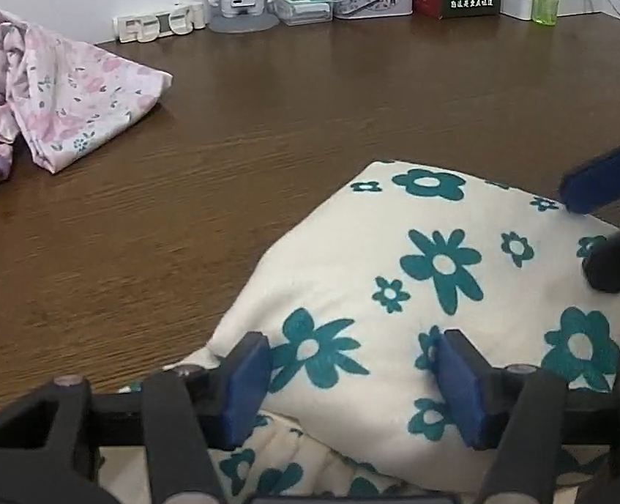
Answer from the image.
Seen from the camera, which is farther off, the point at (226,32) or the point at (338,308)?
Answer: point at (226,32)
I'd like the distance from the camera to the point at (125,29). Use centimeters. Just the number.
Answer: 56.2
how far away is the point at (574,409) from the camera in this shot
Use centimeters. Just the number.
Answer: 8.9
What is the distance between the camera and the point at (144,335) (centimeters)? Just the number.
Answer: 22.0
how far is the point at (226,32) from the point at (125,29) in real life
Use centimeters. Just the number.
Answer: 11.9
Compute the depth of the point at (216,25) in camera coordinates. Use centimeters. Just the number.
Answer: 58.2
